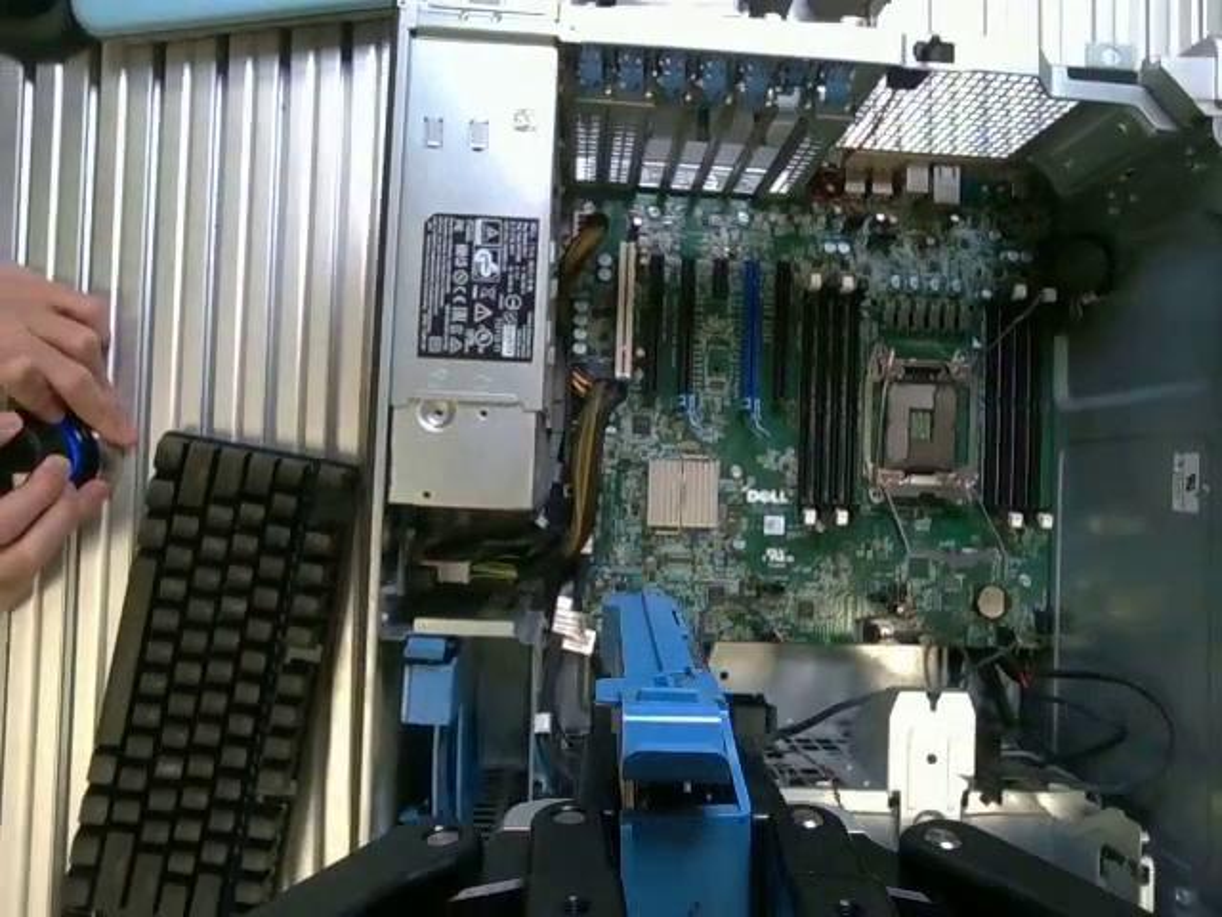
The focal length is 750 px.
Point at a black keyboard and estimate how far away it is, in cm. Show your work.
Pixel: (231, 606)
Opposite edges: (111, 669), (309, 711)
Apparent span = √((309 - 111)² + (711 - 669)²) = 202 px
Actual span ≈ 12.1 cm
Depth = focal length × actual span / apparent span = 750 × 12.1 / 202 = 44.9 cm
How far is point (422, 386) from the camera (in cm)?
32.9
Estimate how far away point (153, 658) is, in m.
0.45
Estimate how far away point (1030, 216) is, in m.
0.50
